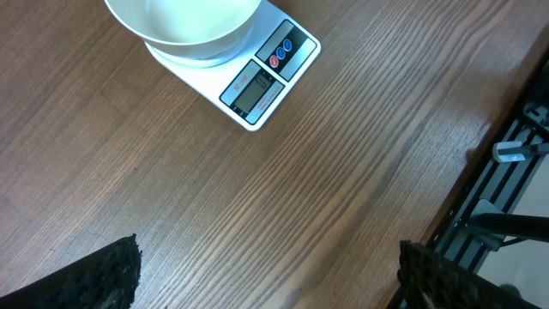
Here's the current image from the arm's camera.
The gripper should point straight at the scale at <246, 78>. How far must it move in each in-plane direction?
Options: 3.6 centimetres left; 0.6 centimetres up | 3.6 centimetres right; 0.6 centimetres up
3.6 centimetres left; 0.6 centimetres up
In gripper-forward terms, how far away is the scale at <246, 78> from the tips?
Options: 19.0 centimetres | 28.1 centimetres | 12.9 centimetres
28.1 centimetres
